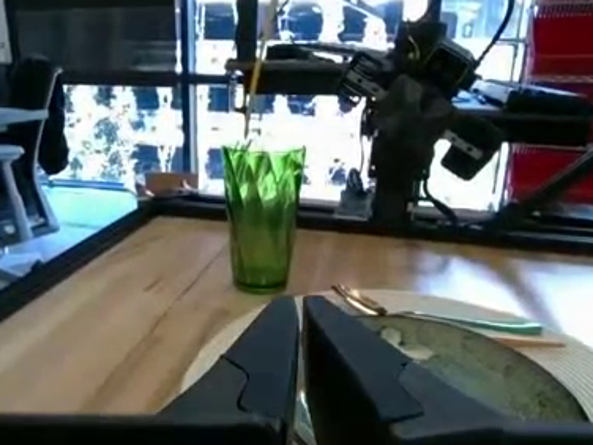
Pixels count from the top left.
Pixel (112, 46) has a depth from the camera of 324.9 cm.
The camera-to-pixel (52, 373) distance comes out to 38.4 cm.
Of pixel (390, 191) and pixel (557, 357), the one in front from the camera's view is pixel (557, 357).
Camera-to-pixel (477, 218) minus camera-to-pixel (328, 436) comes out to 66.9 cm.
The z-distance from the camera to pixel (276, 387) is 6.6 cm.
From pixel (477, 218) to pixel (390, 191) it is 13.0 cm.
